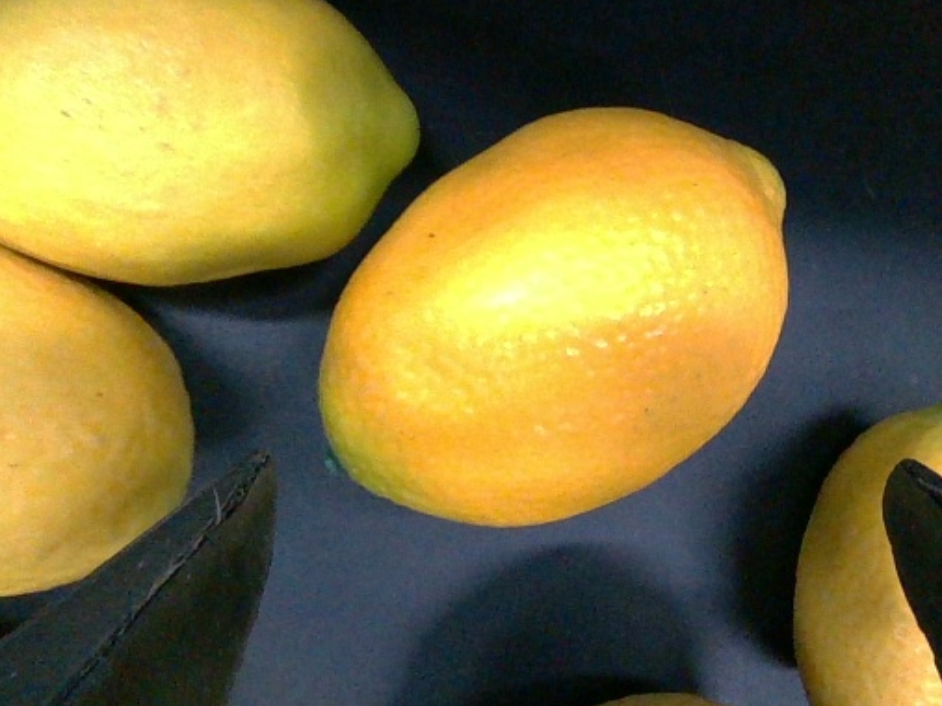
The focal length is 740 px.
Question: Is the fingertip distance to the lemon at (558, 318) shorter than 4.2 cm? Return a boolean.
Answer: true

